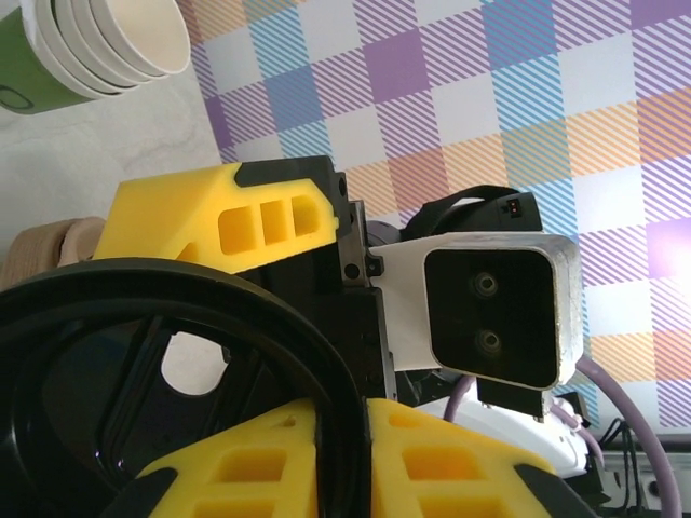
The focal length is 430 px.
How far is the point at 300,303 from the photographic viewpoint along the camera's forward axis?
0.158 meters

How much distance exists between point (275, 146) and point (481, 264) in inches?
25.89

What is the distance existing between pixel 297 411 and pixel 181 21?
0.380m

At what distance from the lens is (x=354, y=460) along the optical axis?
3.20 inches

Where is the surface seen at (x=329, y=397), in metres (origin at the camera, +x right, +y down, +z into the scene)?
(-0.002, 0.026, 0.080)

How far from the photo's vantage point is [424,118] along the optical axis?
65.9 cm

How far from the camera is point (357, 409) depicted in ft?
0.263

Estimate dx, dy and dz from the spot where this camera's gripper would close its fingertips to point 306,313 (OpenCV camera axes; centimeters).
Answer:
(-1.3, -1.6, 6.5)

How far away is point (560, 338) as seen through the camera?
0.118 metres

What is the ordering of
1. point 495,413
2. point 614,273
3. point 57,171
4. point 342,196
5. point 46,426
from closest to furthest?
point 46,426 < point 342,196 < point 495,413 < point 57,171 < point 614,273

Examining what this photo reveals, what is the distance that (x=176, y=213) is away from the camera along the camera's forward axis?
0.299ft

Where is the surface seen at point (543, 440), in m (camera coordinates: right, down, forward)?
(0.163, 0.144, 0.335)

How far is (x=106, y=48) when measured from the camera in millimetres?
298

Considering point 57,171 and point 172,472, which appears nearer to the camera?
point 172,472

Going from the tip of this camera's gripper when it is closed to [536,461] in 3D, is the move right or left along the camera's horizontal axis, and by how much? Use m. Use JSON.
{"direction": "right", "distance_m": 0.029}

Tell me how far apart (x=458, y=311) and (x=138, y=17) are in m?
0.347

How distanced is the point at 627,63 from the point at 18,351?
0.723 m

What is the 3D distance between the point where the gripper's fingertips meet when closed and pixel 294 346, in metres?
0.026

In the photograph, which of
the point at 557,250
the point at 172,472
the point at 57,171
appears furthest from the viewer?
the point at 57,171

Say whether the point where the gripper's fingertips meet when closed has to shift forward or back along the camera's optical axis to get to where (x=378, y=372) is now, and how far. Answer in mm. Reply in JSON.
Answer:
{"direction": "forward", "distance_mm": 59}

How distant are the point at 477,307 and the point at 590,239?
0.619 meters

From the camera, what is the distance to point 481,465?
0.063 meters

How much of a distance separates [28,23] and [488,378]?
0.381 m

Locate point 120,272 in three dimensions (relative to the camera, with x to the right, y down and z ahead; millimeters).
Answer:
(-36, 2, 70)

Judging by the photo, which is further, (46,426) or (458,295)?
(458,295)

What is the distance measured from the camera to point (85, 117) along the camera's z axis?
0.456m

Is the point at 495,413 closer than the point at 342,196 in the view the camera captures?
No
